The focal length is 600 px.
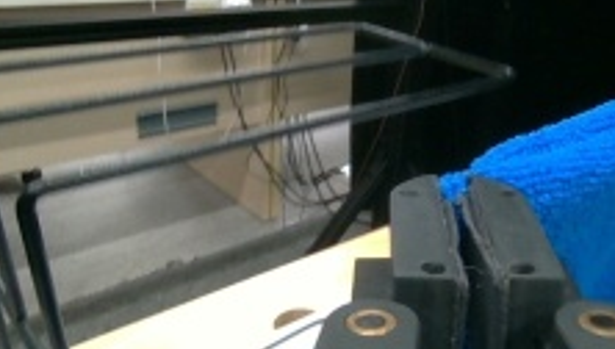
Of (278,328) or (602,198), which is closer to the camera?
(602,198)

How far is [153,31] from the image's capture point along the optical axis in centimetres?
110.0

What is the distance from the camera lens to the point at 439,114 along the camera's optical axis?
1.550 m

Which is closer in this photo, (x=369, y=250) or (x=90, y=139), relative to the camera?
(x=369, y=250)

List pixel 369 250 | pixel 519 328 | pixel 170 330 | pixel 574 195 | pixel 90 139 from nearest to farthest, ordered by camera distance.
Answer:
pixel 519 328 < pixel 574 195 < pixel 170 330 < pixel 369 250 < pixel 90 139

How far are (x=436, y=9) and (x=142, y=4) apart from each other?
671mm

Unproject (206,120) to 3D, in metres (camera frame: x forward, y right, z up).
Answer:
(1.642, -0.258, 0.141)

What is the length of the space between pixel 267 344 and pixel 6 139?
42.84 inches

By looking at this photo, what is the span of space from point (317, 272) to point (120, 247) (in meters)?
1.247

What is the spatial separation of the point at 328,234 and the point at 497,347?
151.4 centimetres

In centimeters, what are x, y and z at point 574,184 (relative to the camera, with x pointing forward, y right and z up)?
(14.1, 6.6, -0.2)

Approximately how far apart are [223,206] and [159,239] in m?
0.259

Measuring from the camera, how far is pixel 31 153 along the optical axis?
141.2 cm

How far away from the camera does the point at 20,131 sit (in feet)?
4.520

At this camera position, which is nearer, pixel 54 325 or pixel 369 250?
pixel 54 325

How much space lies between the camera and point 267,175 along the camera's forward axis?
1815 mm

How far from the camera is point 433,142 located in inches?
62.14

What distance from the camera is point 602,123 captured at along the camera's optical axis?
0.162 metres

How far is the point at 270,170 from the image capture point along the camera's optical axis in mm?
1803

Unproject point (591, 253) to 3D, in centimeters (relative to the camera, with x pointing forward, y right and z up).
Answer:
(15.3, 7.7, -2.1)

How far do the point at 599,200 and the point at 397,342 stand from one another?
106 millimetres

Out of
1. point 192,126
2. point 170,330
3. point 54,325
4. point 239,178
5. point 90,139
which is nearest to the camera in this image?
point 54,325

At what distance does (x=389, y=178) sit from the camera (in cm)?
159.8
